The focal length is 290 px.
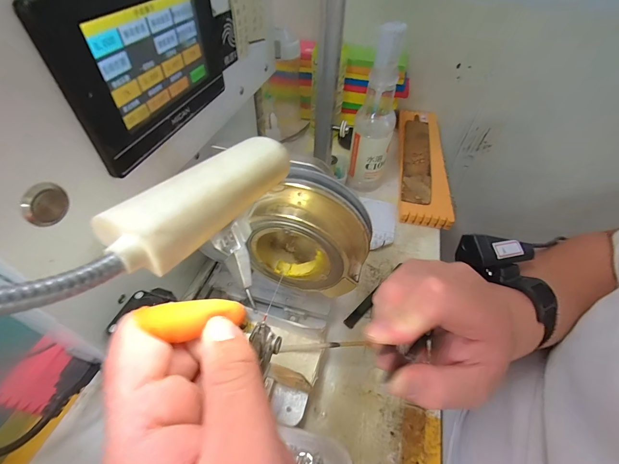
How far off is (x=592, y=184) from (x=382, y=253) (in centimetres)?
61.5

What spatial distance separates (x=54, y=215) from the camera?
5.56 inches

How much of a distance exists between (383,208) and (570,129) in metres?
0.435

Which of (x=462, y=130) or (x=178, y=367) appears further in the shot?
(x=462, y=130)

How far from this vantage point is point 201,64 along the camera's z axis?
223 mm

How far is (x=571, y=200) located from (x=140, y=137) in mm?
913

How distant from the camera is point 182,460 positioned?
9.9cm

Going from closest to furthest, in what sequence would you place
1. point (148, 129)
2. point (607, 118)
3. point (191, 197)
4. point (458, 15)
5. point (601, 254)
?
point (191, 197), point (148, 129), point (601, 254), point (458, 15), point (607, 118)

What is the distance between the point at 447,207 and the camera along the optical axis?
0.449 m

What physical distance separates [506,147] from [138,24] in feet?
2.317

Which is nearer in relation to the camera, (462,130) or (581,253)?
(581,253)

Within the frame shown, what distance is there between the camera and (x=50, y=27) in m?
0.121

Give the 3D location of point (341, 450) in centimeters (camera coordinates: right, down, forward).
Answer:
(2.8, 19.1, 25.3)

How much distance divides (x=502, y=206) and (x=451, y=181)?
16.6 centimetres

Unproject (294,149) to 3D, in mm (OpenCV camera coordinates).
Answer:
(-31, -169, 590)

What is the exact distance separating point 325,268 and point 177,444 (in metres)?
0.152

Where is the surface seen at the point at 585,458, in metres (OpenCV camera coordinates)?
(0.190, 0.156, 0.199)

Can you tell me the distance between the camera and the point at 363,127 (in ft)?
1.472

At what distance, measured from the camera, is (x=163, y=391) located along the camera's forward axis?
0.114m

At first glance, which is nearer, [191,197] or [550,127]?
[191,197]

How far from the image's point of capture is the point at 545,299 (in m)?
0.248

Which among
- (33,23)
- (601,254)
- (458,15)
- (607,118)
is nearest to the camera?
(33,23)

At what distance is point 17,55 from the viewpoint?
0.118m
